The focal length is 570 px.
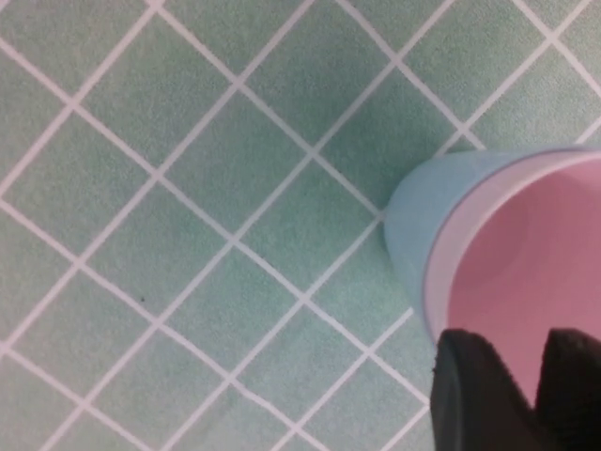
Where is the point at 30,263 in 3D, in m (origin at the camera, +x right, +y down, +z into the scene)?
(-0.106, 0.012, 0.231)

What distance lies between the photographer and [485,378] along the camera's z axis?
0.297 ft

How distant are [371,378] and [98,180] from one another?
139mm

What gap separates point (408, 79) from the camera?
0.22 meters

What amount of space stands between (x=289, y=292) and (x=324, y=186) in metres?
0.05

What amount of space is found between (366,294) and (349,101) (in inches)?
3.09

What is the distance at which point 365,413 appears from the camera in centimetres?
24.7

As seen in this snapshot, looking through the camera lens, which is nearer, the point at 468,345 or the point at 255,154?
the point at 468,345

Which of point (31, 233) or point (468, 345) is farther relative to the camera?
point (31, 233)

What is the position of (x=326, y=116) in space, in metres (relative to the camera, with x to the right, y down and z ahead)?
(0.012, -0.046, 0.223)

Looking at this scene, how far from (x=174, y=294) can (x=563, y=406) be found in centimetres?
16.3

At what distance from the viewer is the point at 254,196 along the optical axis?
9.00 inches

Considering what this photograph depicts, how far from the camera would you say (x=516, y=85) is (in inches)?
8.67

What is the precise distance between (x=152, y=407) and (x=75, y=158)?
10.8 cm

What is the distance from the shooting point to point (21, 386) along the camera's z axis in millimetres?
238

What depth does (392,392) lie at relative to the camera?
9.64 inches

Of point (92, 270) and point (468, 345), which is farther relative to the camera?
point (92, 270)

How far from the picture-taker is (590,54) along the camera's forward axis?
8.69 inches

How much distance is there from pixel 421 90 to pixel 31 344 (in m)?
0.19

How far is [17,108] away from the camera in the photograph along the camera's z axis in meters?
0.22

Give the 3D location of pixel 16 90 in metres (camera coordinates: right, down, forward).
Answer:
(-0.106, -0.055, 0.219)
